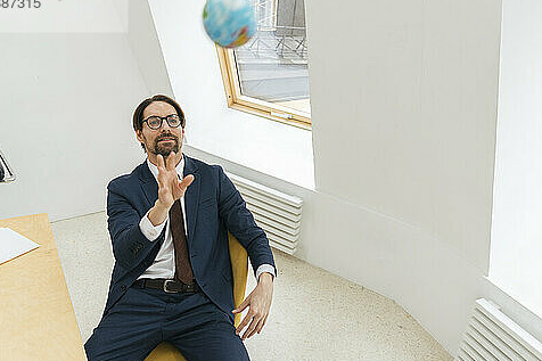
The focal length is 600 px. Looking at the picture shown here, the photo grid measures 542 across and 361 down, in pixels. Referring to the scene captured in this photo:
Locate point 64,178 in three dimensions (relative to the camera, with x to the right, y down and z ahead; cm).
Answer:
(-139, -2, 415)

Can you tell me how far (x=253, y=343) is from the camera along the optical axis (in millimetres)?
2879

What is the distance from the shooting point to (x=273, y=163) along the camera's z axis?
143 inches

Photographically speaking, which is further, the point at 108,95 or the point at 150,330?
the point at 108,95

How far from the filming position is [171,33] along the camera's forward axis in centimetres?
377

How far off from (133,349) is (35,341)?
46cm

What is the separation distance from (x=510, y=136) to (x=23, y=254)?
176cm

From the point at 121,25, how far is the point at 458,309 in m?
2.75

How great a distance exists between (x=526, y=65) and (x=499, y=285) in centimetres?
86

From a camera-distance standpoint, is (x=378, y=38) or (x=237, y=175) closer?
(x=378, y=38)

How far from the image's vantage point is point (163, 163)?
6.73ft

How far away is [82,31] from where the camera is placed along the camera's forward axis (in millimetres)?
3886

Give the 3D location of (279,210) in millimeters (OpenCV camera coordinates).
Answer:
(49, 168, 3436)

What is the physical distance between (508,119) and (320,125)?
3.48 feet

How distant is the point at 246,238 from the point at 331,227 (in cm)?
112

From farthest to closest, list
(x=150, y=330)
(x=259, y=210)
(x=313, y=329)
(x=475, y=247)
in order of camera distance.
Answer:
(x=259, y=210) → (x=313, y=329) → (x=475, y=247) → (x=150, y=330)

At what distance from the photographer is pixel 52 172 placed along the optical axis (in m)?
4.09

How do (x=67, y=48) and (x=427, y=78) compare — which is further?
(x=67, y=48)

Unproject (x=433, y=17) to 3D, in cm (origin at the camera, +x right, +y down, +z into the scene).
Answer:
(60, -60, 220)

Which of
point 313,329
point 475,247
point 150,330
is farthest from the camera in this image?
point 313,329

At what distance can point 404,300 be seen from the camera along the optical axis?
3022mm

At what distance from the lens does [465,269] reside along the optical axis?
2.53 meters

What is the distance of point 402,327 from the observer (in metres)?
2.91
